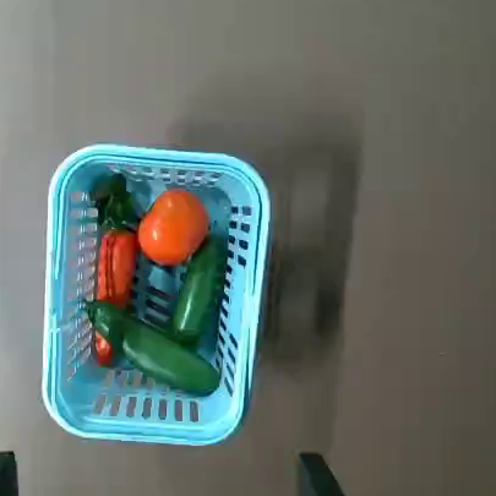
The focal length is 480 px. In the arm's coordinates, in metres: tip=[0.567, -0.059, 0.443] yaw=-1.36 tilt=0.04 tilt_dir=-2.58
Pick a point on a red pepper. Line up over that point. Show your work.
Red pepper: pixel (114, 267)
Spot straight below the gripper: (175, 281)
Error right in the image ≈ -0.070 m
Error up in the image ≈ 0.022 m
Image right, in the arm's axes = (cos(yaw), sin(yaw)) = (cos(-1.36), sin(-1.36)) = (0.209, -0.978)
Image up, in the arm's axes = (-sin(yaw), cos(yaw)) = (0.978, 0.209)
Move = error right · image right + error up · image up = -0.070 · (0.209, -0.978) + 0.022 · (0.978, 0.209) = (0.007, 0.073) m
Target = tip + move = (0.567, -0.059) + (0.007, 0.073) = (0.574, 0.014) m
Distance to move = √(0.007² + 0.073²) = 0.073 m
Lined up before the move (within 0.02 m)? 0.073 ≥ 0.02, so no
